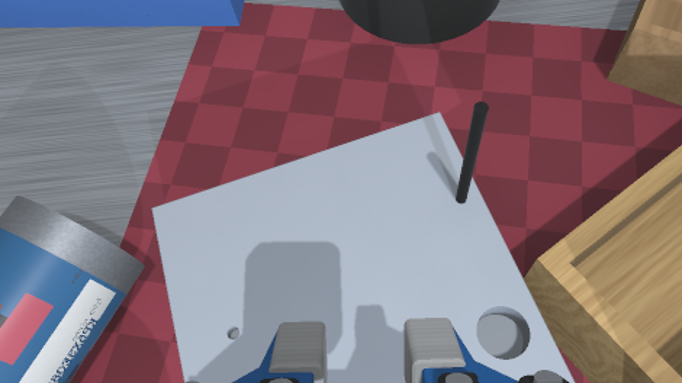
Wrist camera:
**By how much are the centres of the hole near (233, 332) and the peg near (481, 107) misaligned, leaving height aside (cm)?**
11 cm

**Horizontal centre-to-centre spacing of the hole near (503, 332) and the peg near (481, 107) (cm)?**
6 cm

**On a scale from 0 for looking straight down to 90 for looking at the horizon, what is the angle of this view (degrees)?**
27°

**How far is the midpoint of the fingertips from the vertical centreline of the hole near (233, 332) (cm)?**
6 cm

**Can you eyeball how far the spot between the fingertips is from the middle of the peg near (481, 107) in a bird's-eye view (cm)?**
9 cm

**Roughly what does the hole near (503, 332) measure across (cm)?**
2 cm

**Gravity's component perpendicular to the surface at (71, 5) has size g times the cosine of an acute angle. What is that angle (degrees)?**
90°

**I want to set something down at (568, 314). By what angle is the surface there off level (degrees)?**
90°

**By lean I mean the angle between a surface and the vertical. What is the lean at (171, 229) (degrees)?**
90°

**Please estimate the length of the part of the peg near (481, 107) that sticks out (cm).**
7 cm

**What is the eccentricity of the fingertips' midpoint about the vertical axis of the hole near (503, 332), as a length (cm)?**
5 cm

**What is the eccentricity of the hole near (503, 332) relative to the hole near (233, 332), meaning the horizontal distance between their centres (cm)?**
11 cm

